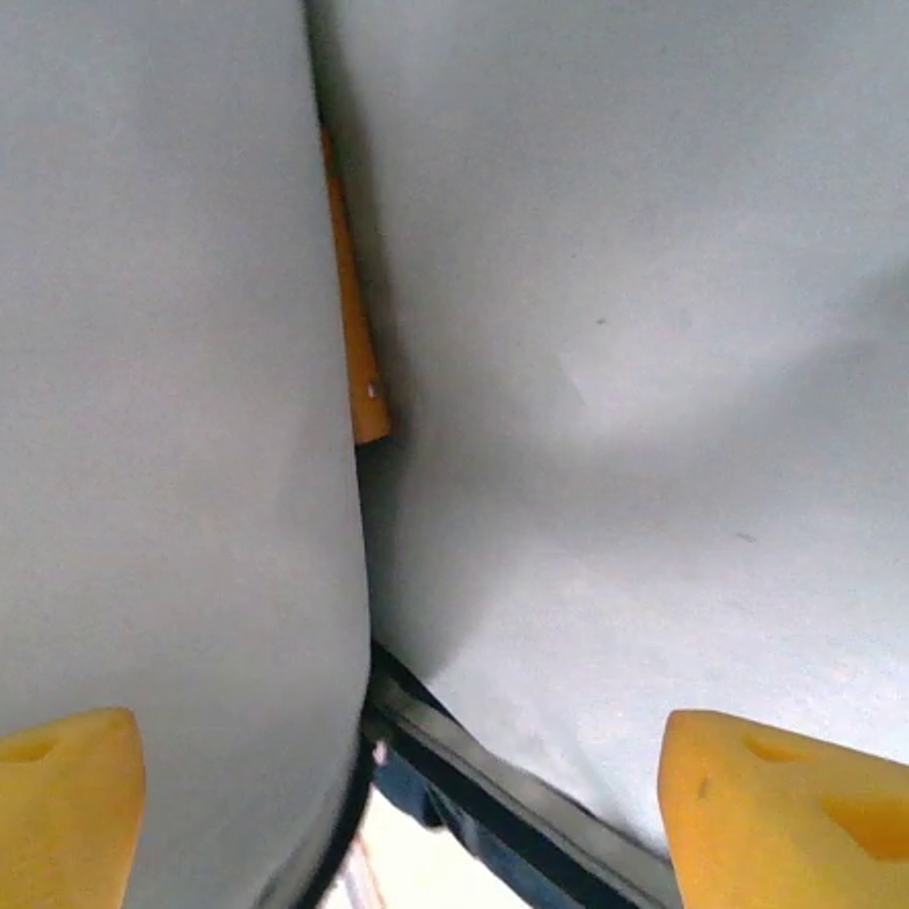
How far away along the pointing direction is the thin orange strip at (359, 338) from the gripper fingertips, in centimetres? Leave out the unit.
14.8
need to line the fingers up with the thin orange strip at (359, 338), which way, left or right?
left
